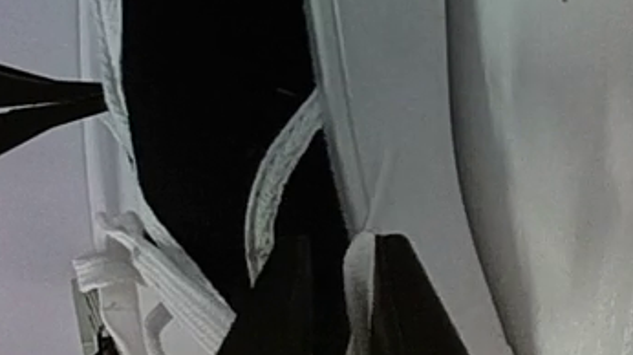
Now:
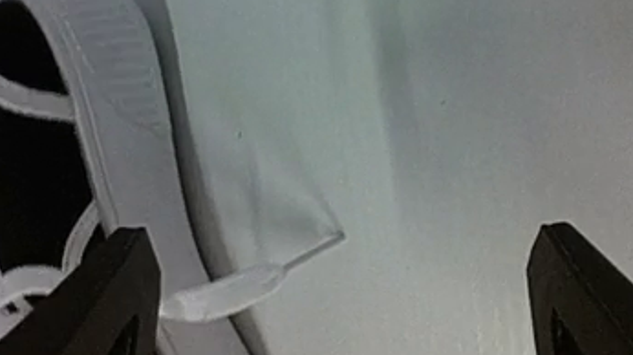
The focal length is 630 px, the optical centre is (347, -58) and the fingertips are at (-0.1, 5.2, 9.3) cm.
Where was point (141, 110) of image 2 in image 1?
out of view
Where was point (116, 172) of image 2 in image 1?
[357, 45]
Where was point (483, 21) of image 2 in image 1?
out of view
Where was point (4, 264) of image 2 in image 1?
[147, 172]
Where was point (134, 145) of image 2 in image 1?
[390, 2]
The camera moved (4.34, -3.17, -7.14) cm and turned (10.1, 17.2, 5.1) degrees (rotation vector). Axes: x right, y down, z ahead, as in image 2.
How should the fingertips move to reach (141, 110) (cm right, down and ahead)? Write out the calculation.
Match in image 1: out of view, so can't triangulate
Estimated depth ≈ 20.1 cm
Right of the camera ≈ -7.0 cm
Down from the camera ≈ 5.7 cm
Offset = (right, down, depth) − fingertips = (-7.0, 5.7, 20.1) − (-0.1, 5.2, 9.3) = (-6.9, 0.5, 10.8) cm
Would the fingertips close on that exact spot? no
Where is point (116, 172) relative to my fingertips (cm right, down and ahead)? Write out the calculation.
Match in image 1: (357, 45)
Lens distortion: too large to triangulate
Estimated depth ≈ 18.5 cm
Right of the camera ≈ -7.5 cm
Down from the camera ≈ 7.4 cm
Offset = (right, down, depth) − fingertips = (-7.5, 7.4, 18.5) − (-0.1, 5.2, 9.3) = (-7.4, 2.2, 9.2) cm
Would the fingertips close on that exact spot? no
